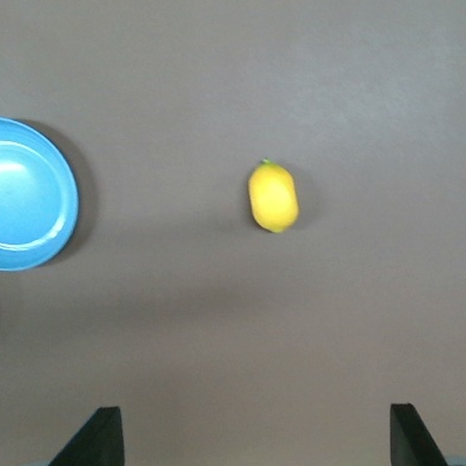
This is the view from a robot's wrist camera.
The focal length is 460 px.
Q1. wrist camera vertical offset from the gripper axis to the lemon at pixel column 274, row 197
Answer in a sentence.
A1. I'd say 7.3 cm up.

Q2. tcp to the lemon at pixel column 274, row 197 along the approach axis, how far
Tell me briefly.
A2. 39.5 cm forward.

